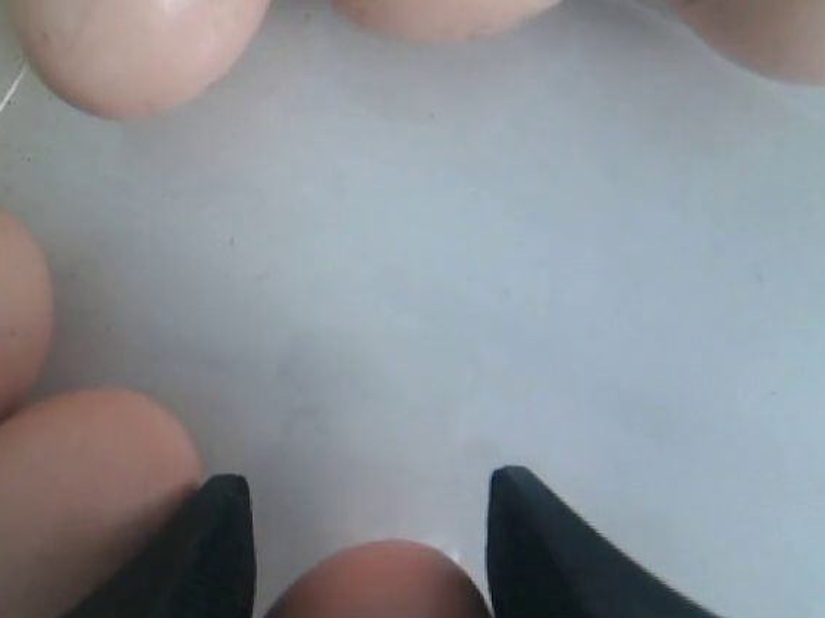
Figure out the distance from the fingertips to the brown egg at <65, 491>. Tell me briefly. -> About 4.7 cm from the brown egg at <65, 491>.
